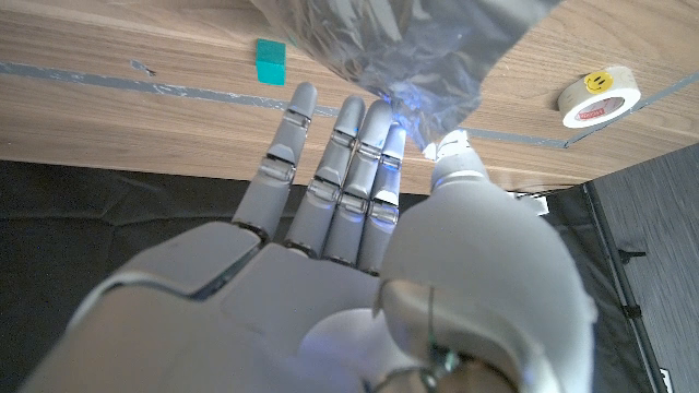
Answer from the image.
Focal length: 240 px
Tell me the width of the small teal block in the real world.
Options: 56 millimeters | 26 millimeters | 261 millimeters | 120 millimeters
26 millimeters
Estimate how far from the lens the small teal block is.
Options: 228 millimeters | 324 millimeters
228 millimeters
